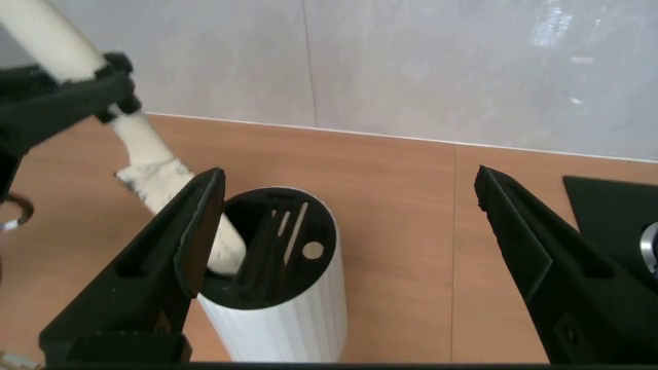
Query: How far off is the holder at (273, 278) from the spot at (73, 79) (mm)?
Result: 207 mm
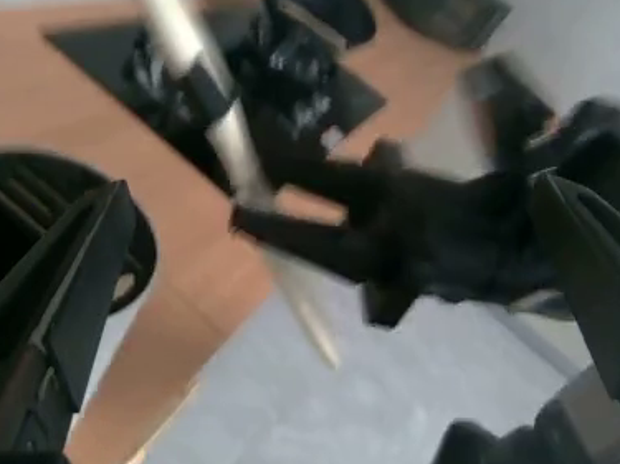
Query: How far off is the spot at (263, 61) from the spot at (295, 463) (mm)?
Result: 1054 mm
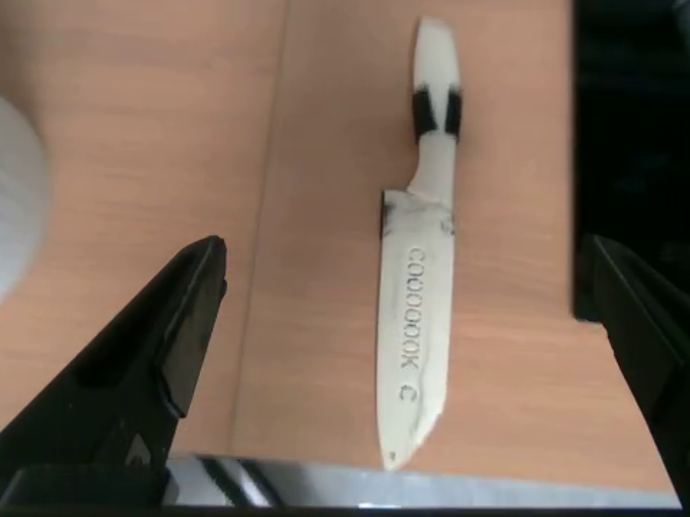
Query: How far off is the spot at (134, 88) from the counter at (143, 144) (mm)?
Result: 44 mm
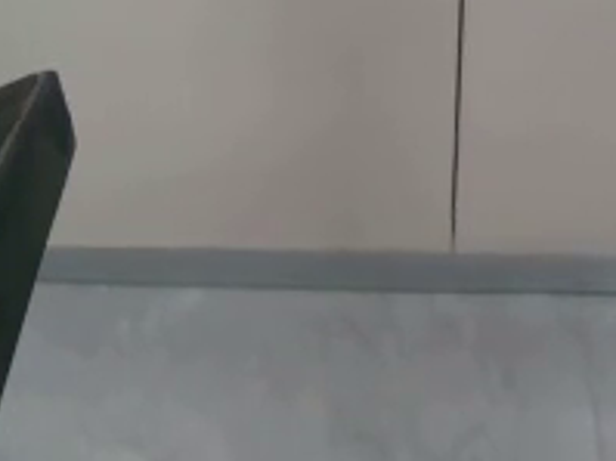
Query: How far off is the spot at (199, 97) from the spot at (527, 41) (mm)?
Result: 253 mm
